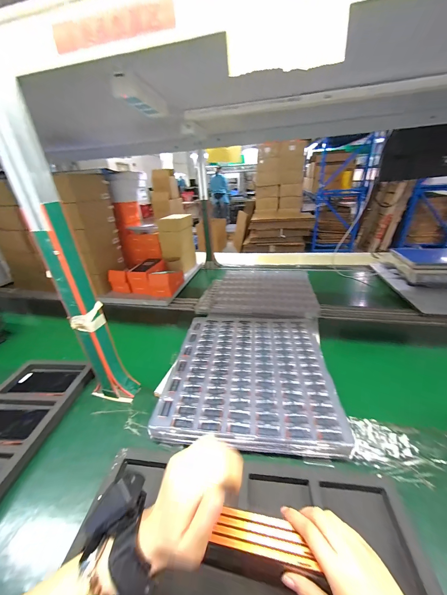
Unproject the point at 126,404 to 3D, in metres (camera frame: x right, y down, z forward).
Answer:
(-0.242, 0.267, 0.555)

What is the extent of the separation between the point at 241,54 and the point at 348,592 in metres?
0.594

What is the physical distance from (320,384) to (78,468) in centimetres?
52.9

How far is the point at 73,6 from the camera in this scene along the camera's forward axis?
10.46 inches

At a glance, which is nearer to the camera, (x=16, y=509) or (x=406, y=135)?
(x=16, y=509)

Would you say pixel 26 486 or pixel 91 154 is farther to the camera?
pixel 91 154

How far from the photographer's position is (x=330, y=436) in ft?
1.352

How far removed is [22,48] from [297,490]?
30.62 inches

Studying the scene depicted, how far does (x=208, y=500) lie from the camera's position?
20.5cm

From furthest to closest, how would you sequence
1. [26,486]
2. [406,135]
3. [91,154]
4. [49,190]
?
[91,154], [406,135], [26,486], [49,190]

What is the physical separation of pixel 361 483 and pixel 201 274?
116.8cm

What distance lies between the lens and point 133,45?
27.2 cm

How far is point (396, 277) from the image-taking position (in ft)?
3.720

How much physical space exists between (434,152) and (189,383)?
4.817 feet

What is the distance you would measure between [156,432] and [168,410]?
0.047 m

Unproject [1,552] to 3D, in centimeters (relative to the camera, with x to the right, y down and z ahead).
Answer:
(-34.5, 39.7, 34.6)

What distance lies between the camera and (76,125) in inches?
41.39

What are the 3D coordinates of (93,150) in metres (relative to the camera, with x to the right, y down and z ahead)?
(-0.686, -0.776, 1.179)

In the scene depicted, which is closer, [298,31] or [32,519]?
[298,31]

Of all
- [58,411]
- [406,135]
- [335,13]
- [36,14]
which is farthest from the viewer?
[406,135]

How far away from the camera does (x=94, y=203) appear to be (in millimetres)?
961

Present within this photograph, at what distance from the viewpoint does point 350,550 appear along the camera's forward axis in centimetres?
26.3

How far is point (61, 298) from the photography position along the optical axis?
1.448 feet
